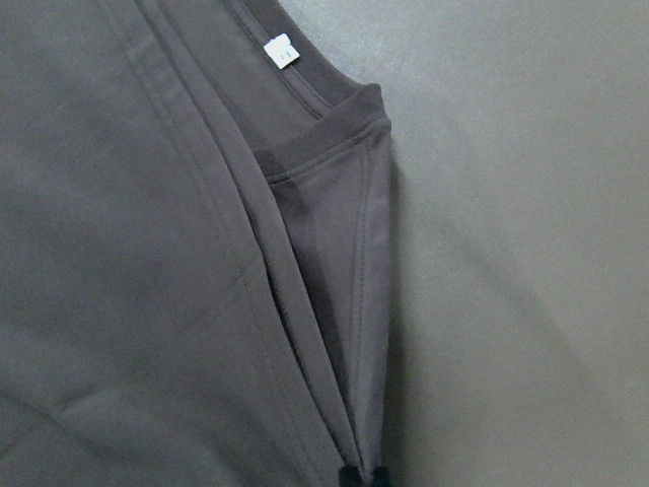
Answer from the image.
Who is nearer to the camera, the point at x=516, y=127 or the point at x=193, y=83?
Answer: The point at x=516, y=127 is nearer.
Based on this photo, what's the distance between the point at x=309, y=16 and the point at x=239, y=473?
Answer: approx 23.1 centimetres
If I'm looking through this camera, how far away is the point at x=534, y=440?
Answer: The depth is 19.4 centimetres.
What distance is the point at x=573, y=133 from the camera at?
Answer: It's about 21.5 centimetres away.
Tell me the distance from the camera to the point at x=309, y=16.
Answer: That's 25.4 centimetres.
